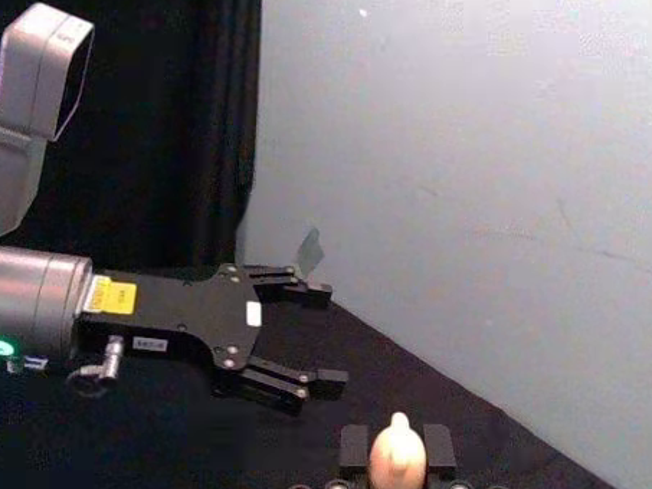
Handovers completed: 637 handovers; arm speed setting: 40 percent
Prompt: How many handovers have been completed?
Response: 637 handovers have been completed.

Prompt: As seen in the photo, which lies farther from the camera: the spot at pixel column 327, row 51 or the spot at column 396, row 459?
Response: the spot at pixel column 327, row 51

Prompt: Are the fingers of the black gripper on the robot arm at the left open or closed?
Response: Open

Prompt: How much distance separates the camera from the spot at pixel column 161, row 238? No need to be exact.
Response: around 98 cm

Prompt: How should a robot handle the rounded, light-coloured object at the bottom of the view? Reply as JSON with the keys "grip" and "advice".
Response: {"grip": "gentle", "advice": "Hold it evenly from both sides and avoid squeezing hard, since its smooth, rounded surface could slip."}

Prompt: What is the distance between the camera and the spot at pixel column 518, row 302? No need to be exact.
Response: around 52 cm

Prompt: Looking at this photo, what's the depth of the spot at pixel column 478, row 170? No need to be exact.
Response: around 56 cm

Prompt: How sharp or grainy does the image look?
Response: Slightly blurry and grainy

